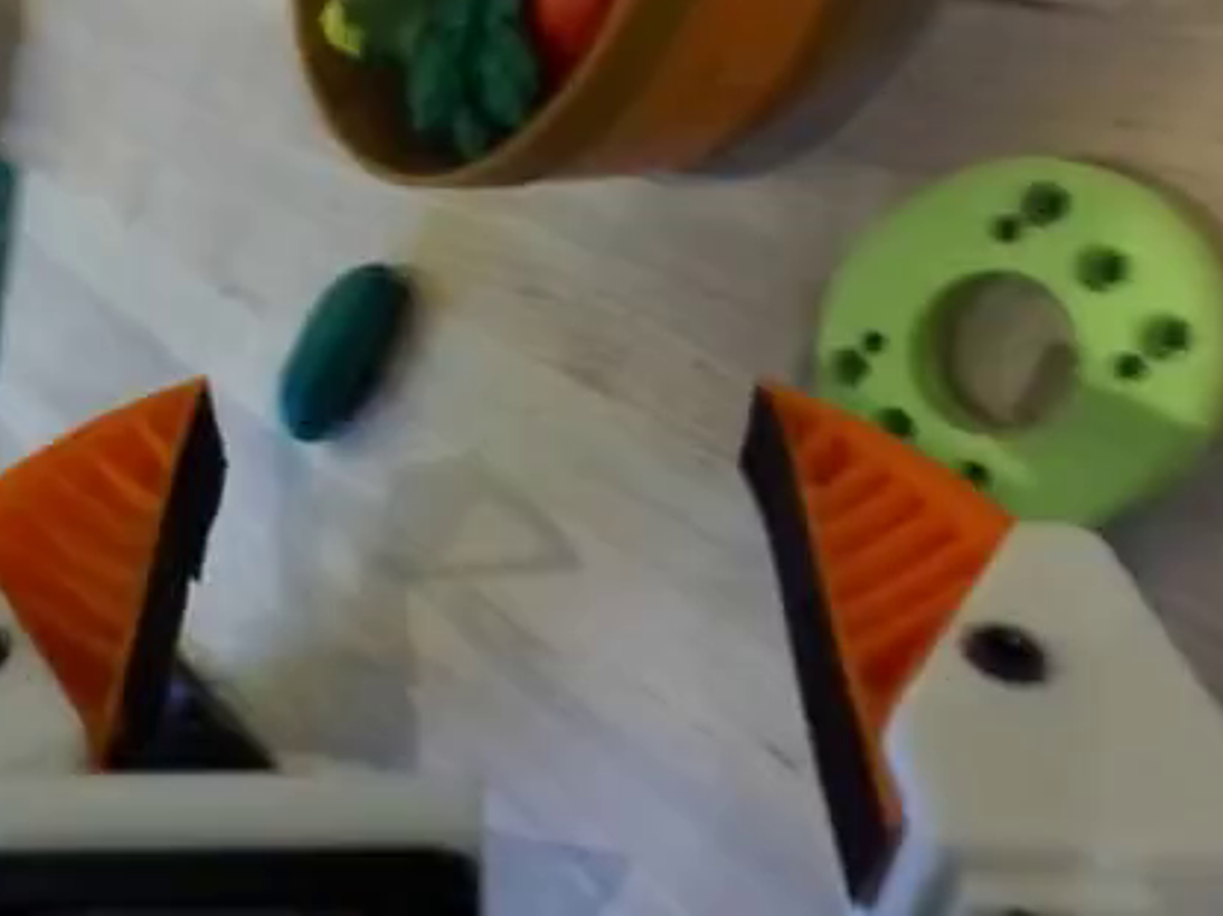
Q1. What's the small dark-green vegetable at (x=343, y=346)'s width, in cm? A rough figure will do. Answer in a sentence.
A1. The physical width of the small dark-green vegetable at (x=343, y=346) comes out to 4 centimetres.

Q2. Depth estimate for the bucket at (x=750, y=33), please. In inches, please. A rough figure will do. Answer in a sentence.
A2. The depth of the bucket at (x=750, y=33) is 10 inches.

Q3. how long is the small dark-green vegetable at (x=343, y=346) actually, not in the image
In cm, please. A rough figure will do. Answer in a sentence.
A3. The longest measurement of the small dark-green vegetable at (x=343, y=346) is around 8 centimetres.

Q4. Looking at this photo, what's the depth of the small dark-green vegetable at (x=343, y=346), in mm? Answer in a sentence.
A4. Along the camera's viewing axis, the small dark-green vegetable at (x=343, y=346) is 428 millimetres out.

